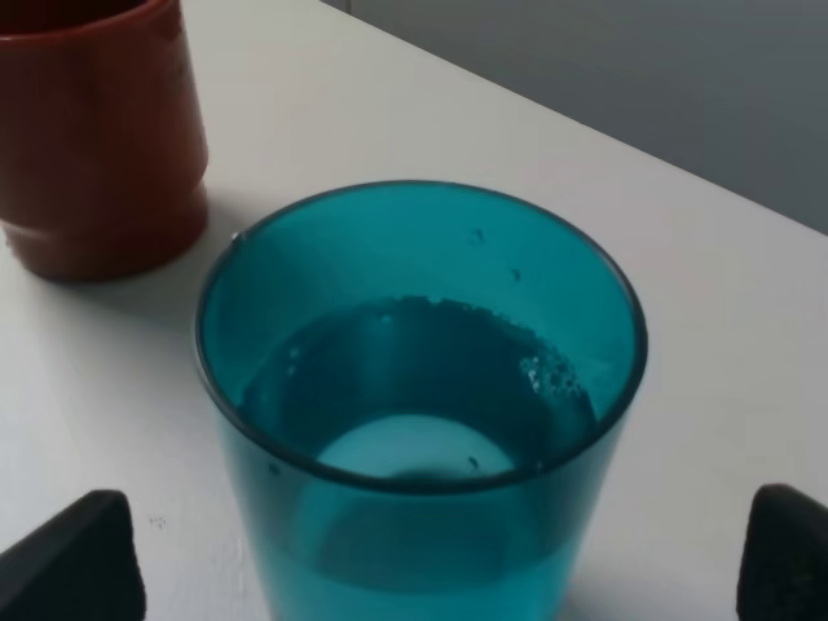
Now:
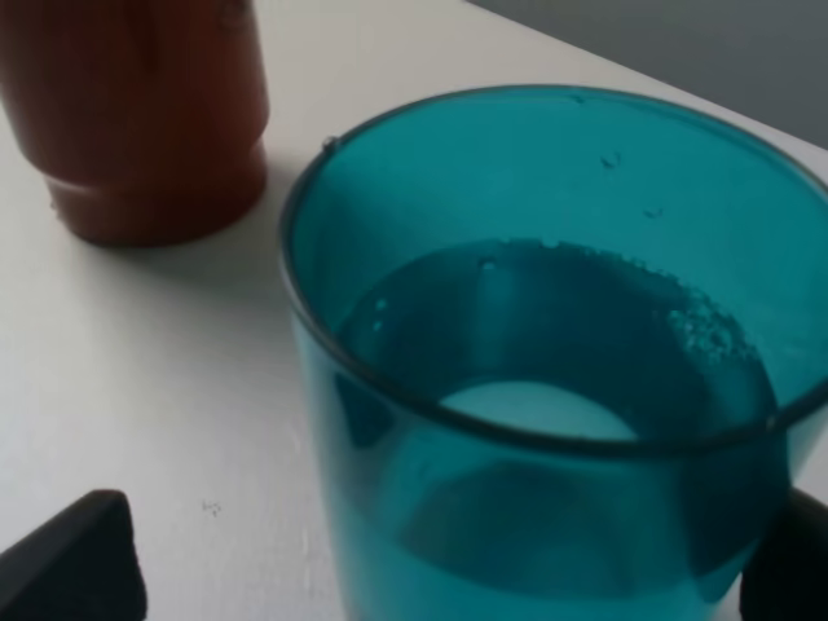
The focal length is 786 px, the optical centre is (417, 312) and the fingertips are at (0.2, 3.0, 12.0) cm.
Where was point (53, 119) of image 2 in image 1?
[10, 174]
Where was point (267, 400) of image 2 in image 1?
[207, 423]
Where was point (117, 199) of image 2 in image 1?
[68, 241]
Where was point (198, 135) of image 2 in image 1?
[142, 184]
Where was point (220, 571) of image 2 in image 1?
[166, 577]
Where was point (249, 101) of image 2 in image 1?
[188, 151]
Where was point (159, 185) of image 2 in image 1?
[107, 228]
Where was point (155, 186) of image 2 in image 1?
[104, 229]
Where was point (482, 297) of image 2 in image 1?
[379, 345]
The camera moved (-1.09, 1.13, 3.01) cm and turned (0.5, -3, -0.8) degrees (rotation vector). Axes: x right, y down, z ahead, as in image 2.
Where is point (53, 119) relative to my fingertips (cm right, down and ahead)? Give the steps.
Match in image 1: (10, 174)
Lens distortion: small
Corrected for the turn = (10, 174) rotated by (-0.5, 3, 0.8) degrees = (63, 179)
Disparity in y = 179 − 119 = 60 px
Pixels from centre = 179 − 312 = -133 px
Depth = (focal length × move down − pixels from centre × move ahead) ÷ disparity = (786 × 1.13 − (-133) × 3.01) ÷ 60 = (888.18 − (-400.33)) ÷ 60 = 1288.51 ÷ 60 = 21.5 cm
Right of the camera ≈ -9.8 cm
Down from the camera ≈ -5.2 cm
From the fingertips = (right, down, depth) − fingertips = (-9.8, -5.2, 21.5) − (0.2, 3.0, 12.0) = (-10.0, -8.2, 9.5) cm
Would the fingertips close on that exact spot? no
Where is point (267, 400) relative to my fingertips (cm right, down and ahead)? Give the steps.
Match in image 1: (207, 423)
Lens distortion: small
Corrected for the turn = (207, 423) rotated by (-0.5, 3, 0.8) degrees = (249, 426)
Disparity in y = 426 − 400 = 26 px
Pixels from centre = 426 − 312 = 114 px
Depth = (focal length × move down − pixels from centre × move ahead) ÷ disparity = (786 × 1.13 − 114 × 3.01) ÷ 26 = (888.18 − 343.14) ÷ 26 = 545.04 ÷ 26 = 21.0 cm
Right of the camera = (x − centre x) × depth ÷ focal length = (267 − 417) × 21.0 ÷ 786 = -4.0 cm
Down from the camera = (y − centre y) × depth ÷ focal length = (400 − 312) × 21.0 ÷ 786 = 2.4 cm
From the fingertips = (right, down, depth) − fingertips = (-4.0, 2.4, 21.0) − (0.2, 3.0, 12.0) = (-4.2, -0.6, 9.0) cm
Would the fingertips close on that exact spot? no
